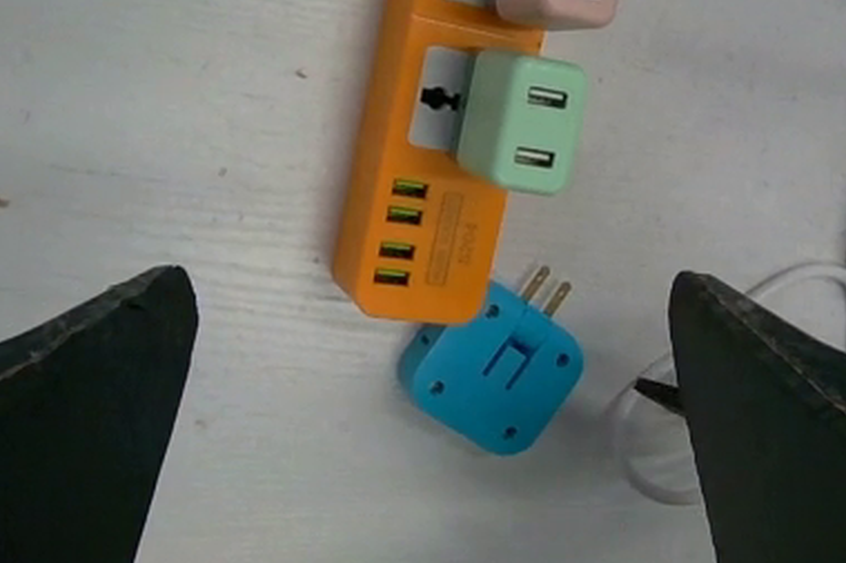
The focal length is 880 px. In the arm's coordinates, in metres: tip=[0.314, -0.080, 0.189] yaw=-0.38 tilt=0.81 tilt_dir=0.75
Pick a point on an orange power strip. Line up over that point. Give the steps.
Orange power strip: at (433, 96)
Where the gripper would land: (249, 163)
Offset right in the picture ≈ 0.055 m
Offset up in the picture ≈ 0.023 m
Picture right, in the arm's axes = (cos(yaw), sin(yaw)) = (cos(-0.38), sin(-0.38)) = (0.929, -0.371)
Picture up, in the arm's axes = (-sin(yaw), cos(yaw)) = (0.371, 0.929)
Move = offset right × picture right + offset up × picture up = 0.055 × (0.929, -0.371) + 0.023 × (0.371, 0.929) = (0.060, 0.001) m
Target = tip + move = (0.314, -0.080) + (0.060, 0.001) = (0.374, -0.079) m
Length of the move = √(0.060² + 0.001²) = 0.060 m
Lined up before the move (within 0.02 m)? 0.060 ≥ 0.02, so no
